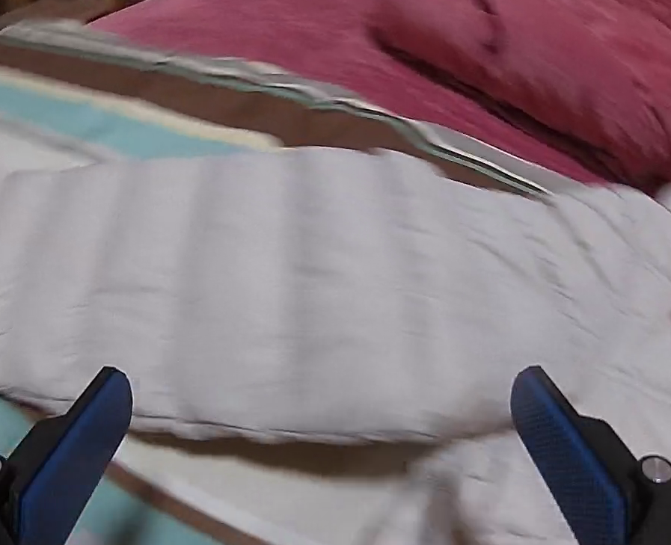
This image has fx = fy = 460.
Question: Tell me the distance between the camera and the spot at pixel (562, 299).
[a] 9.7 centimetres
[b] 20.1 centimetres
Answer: b

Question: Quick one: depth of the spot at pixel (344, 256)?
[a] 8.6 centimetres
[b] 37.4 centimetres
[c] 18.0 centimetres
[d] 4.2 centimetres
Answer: c

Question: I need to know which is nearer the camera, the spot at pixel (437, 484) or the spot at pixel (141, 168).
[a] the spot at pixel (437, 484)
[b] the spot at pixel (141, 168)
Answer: a

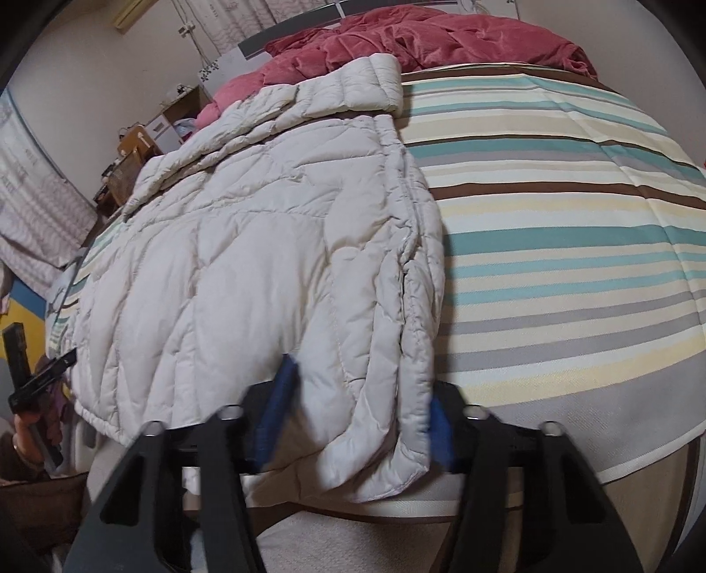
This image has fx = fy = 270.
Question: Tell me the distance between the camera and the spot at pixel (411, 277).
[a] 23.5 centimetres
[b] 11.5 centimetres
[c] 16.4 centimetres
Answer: b

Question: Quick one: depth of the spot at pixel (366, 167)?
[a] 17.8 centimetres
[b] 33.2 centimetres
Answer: a

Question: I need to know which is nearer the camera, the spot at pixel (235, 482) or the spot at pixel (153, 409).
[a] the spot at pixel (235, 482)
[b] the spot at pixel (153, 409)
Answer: a

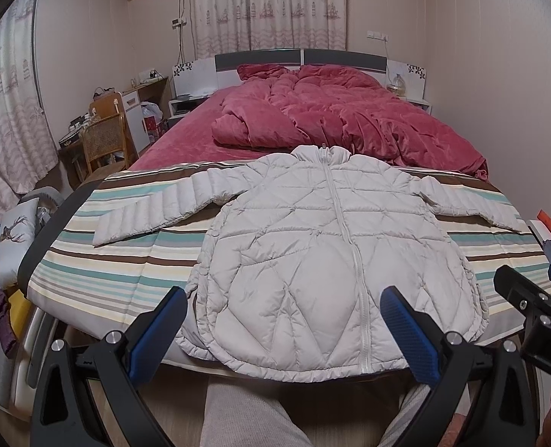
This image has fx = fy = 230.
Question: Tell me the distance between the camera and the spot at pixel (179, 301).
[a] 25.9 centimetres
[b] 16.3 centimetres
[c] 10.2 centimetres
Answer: c

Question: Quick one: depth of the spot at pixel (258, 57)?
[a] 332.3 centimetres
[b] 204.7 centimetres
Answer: b

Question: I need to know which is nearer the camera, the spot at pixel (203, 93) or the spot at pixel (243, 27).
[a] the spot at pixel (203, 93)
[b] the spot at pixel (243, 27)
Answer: b

